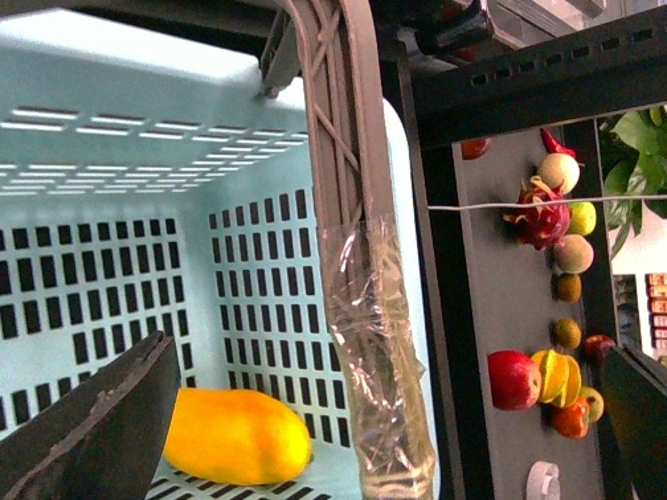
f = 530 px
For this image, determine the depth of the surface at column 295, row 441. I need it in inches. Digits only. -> 14.4
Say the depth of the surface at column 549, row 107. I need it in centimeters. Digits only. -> 53.8
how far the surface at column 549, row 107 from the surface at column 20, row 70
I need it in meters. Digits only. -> 0.498
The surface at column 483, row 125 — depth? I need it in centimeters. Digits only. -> 59.1
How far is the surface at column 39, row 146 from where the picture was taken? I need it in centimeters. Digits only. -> 23.7
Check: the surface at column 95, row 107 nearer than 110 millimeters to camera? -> nope
